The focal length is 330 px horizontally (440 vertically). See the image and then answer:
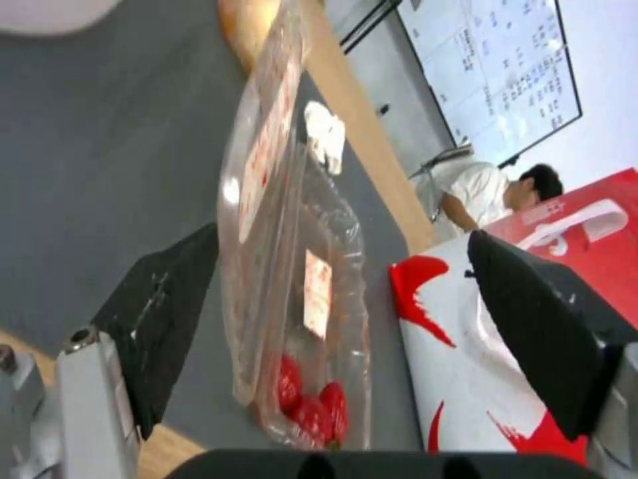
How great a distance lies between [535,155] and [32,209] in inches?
141.03

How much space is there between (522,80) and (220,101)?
10.717 ft

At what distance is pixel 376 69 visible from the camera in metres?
3.39

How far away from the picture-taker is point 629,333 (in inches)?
2.90

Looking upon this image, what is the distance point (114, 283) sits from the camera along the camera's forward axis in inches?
5.83

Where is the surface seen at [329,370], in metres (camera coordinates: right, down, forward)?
(0.009, 0.074, 0.248)

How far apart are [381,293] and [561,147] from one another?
3324mm

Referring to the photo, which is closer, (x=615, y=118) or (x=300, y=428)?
(x=300, y=428)

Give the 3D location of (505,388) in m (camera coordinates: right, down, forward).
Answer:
(0.176, 0.104, 0.301)

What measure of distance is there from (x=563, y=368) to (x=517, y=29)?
10.793 ft

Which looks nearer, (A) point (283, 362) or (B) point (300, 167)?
(A) point (283, 362)

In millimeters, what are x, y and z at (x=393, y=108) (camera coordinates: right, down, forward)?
(836, -1111, 3591)

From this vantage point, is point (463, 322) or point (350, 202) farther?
point (350, 202)

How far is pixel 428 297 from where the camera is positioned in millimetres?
400

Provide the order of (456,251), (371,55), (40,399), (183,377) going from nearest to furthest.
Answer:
(40,399) → (183,377) → (456,251) → (371,55)

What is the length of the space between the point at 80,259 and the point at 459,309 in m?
0.34

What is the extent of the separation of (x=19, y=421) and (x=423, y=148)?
3829 mm

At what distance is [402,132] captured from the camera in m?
3.71

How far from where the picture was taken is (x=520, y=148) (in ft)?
9.82

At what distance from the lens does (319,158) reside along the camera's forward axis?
352mm

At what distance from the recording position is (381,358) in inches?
14.03

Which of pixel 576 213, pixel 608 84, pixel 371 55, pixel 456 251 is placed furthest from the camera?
pixel 371 55

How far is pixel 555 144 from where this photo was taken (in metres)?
2.89
